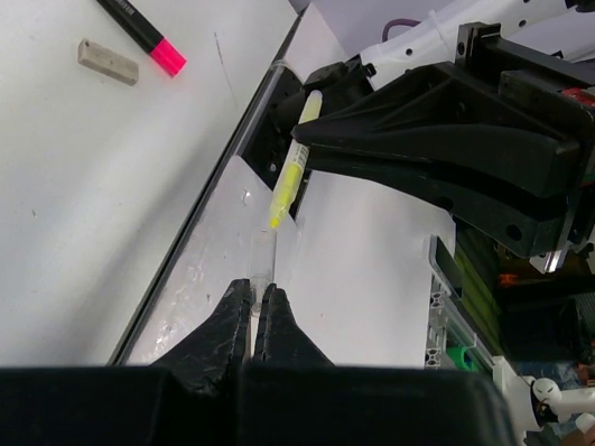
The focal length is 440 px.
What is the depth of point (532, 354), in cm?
377.7
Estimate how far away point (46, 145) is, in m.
0.347
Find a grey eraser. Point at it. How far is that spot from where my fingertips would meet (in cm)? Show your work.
Where the fingertips would meet: pixel (258, 294), depth ≈ 14.9 cm
Grey eraser: pixel (99, 58), depth ≈ 39.1 cm
Ahead = object depth - fingertip depth = 39.1 - 14.9 = 24.2 cm
Right of the fingertips ≈ -15.3 cm
Down from the fingertips ≈ -18.3 cm
Total distance = sqrt(ahead^2 + right^2 + down^2) = sqrt(24.2^2 + (-15.3)^2 + (-18.3)^2) = 34.0 cm
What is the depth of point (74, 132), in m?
0.367
